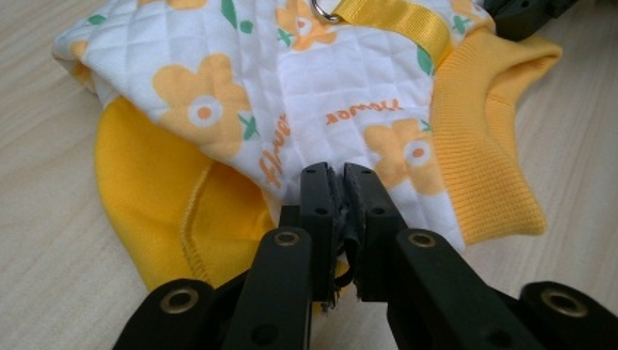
Which has the larger distance to the camera, the spot at pixel (474,232) or the flower-print quilted garment @ (292,80)? Reply in plain English.
The flower-print quilted garment @ (292,80) is deeper.
What's the range from the camera to the spot at pixel (228,115)? Reply in plain English.
Approximately 3.4 inches.
Give the depth of the spot at pixel (263,185) relative to the camera. Reply in plain English.
The spot at pixel (263,185) sits about 3.6 inches away.
How much extra depth does the spot at pixel (499,258) have over the spot at pixel (454,216)? Reply in plain English.
1.3 inches behind.
distance camera the spot at pixel (551,235)
Reply in plain English.
Around 5.0 inches.
Quick one: depth of the spot at pixel (229,269)? Reply in plain English.
It's 3.5 inches away.
